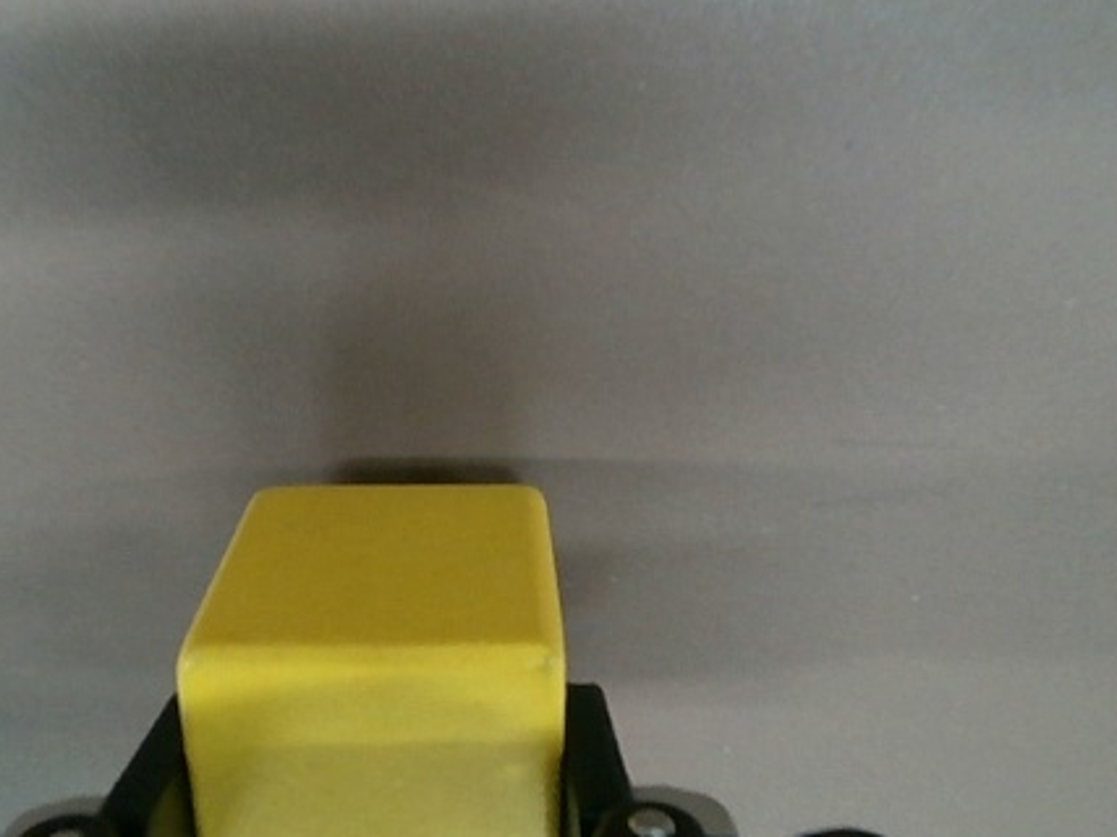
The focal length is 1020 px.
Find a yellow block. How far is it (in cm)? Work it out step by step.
Position in the image: (372, 676)
Edges: (184, 715), (563, 715)
Size in pixels = 563 - 184 = 379 px
Physical size: about 5.0 cm
Depth = focal length * physical size / size in pixels = 1020 * 5.0 / 379 = 13.5 cm
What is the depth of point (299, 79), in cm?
16.9
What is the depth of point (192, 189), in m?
0.177
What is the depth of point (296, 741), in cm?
13.5
